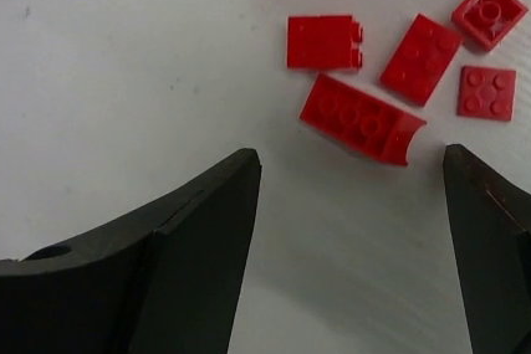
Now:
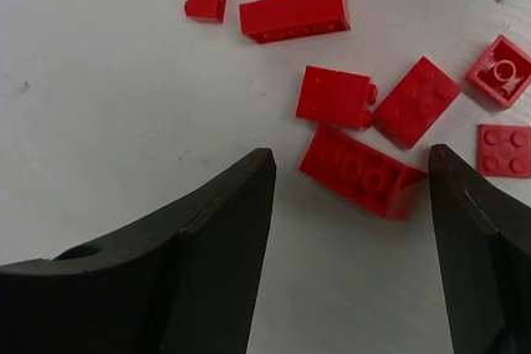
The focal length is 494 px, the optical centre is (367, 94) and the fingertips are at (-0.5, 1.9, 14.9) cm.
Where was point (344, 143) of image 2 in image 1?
[342, 91]
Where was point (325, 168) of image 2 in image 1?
[324, 116]
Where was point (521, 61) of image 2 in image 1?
[507, 2]
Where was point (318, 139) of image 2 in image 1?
[317, 89]
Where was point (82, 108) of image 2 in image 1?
[81, 35]
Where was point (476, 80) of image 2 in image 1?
[463, 21]
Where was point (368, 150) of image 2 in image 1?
[367, 98]
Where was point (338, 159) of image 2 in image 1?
[337, 107]
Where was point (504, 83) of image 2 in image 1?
[490, 25]
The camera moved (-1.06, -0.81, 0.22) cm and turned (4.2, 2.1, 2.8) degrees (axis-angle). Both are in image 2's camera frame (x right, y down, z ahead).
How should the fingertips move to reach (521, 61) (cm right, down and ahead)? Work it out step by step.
Same point in image 1: (507, 2)
Lens distortion: small
Without the rotation = (507, 2) rotated by (-4.2, -2.1, -2.8) degrees = (483, 34)
Parallax in x = 483 − 521 = -38 px
Pixels from centre = 483 − 367 = 116 px
Depth = (focal length × move right − pixels from centre × move ahead) / parallax = (494 × (-1.06) − 116 × 0.22) / (-38) = (-523.64 − 25.52) / (-38) = -549.16 / (-38) = 14.5 cm
Right of the camera = (x − centre x) × depth / focal length = (521 − 367) × 14.5 / 494 = 4.5 cm
Down from the camera = (y − centre y) × depth / focal length = (61 − 94) × 14.5 / 494 = -1.0 cm
From the fingertips = (right, down, depth) − fingertips = (4.5, -1.0, 14.5) − (-0.5, 1.9, 14.9) = (5.0, -2.9, -0.4) cm
Between the fingers? no
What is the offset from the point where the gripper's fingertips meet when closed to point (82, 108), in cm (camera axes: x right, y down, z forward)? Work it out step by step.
Same point in image 1: (81, 35)
Lens distortion: small
Without the rotation = (81, 35) rotated by (-4.2, -2.1, -2.8) degrees = (56, 85)
Parallax in x = 56 − 82 = -26 px
Pixels from centre = 56 − 367 = -311 px
Depth = (focal length × move right − pixels from centre × move ahead) / parallax = (494 × (-1.06) − (-311) × 0.22) / (-26) = (-523.64 − (-68.42)) / (-26) = -455.22 / (-26) = 17.5 cm
Right of the camera = (x − centre x) × depth / focal length = (82 − 367) × 17.5 / 494 = -10.1 cm
Down from the camera = (y − centre y) × depth / focal length = (108 − 94) × 17.5 / 494 = 0.5 cm
From the fingertips = (right, down, depth) − fingertips = (-10.1, 0.5, 17.5) − (-0.5, 1.9, 14.9) = (-9.6, -1.4, 2.6) cm
Between the fingers? no
